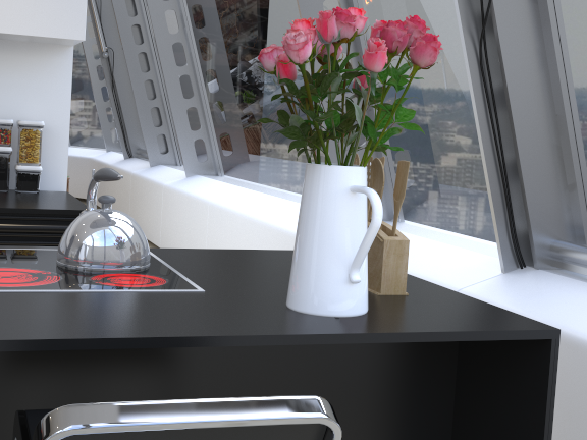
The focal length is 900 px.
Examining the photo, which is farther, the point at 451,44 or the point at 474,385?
the point at 451,44

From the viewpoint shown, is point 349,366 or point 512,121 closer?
point 349,366

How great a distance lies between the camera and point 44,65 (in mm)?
4008

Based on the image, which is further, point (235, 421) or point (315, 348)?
point (315, 348)

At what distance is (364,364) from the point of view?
6.50 ft

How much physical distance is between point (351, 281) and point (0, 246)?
1050 millimetres

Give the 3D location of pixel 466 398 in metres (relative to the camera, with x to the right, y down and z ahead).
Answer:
(0.38, 0.39, 2.03)

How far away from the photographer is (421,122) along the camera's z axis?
4461 mm

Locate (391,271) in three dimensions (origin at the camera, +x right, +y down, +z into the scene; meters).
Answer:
(0.22, 0.11, 2.00)

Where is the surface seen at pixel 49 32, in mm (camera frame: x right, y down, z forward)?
(-1008, -776, 3673)

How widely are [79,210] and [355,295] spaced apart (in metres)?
1.85

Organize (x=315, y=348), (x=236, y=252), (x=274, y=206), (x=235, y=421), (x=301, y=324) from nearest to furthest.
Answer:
(x=235, y=421)
(x=301, y=324)
(x=315, y=348)
(x=236, y=252)
(x=274, y=206)

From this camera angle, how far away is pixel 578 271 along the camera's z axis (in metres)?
3.34

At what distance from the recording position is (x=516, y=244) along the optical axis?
3.52m

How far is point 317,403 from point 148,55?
8616mm

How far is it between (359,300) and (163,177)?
697 cm

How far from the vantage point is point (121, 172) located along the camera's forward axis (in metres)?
10.1

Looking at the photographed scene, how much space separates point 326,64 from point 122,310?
61 cm

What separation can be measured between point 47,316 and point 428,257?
261cm

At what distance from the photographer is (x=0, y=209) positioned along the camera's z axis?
127 inches

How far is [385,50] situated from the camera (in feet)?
5.25

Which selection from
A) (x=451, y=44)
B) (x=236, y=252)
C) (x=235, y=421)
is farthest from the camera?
(x=451, y=44)

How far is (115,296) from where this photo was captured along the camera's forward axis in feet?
5.82
